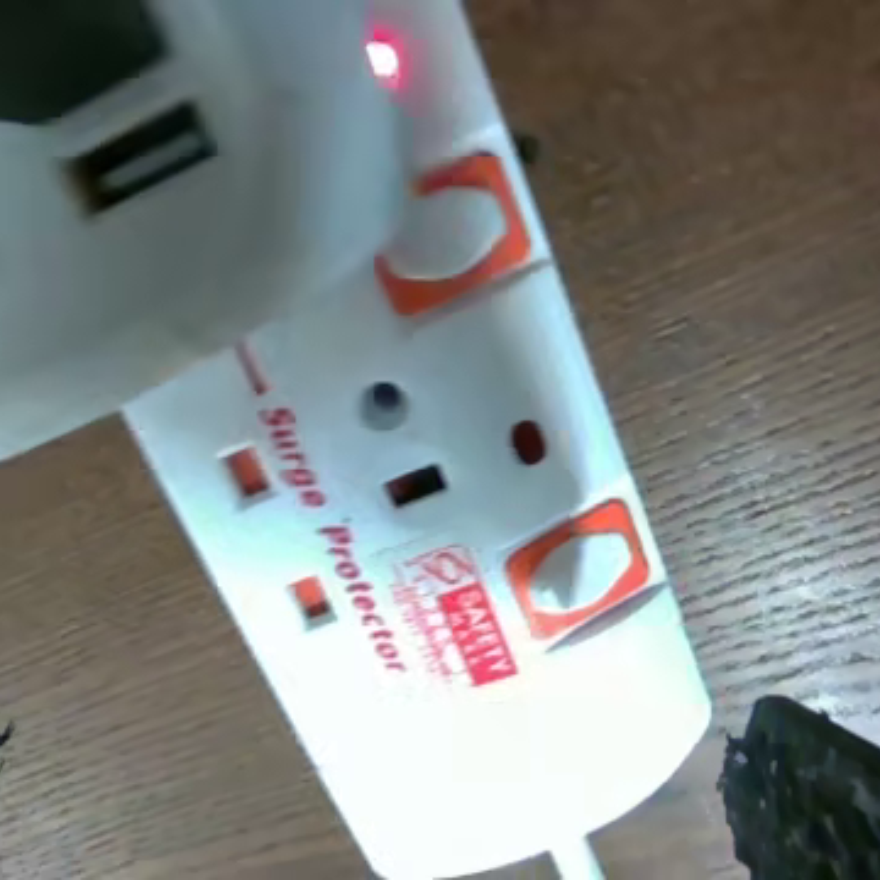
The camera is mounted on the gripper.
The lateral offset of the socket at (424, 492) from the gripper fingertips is 0.3 inches to the right.
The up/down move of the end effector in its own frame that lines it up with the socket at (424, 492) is 0.6 inches up.
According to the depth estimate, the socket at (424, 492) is 4.6 inches from the camera.
